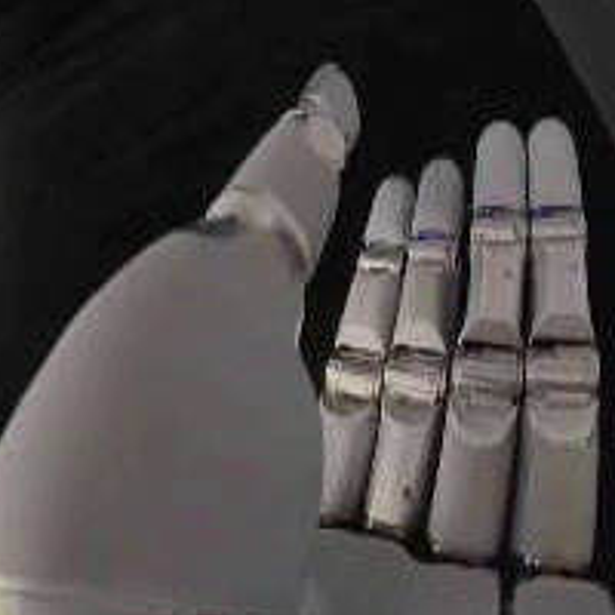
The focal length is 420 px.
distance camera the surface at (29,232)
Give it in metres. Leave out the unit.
1.049
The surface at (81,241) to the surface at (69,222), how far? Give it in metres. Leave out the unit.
0.086
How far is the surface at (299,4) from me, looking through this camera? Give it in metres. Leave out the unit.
0.898
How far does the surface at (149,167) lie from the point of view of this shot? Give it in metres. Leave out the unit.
0.934
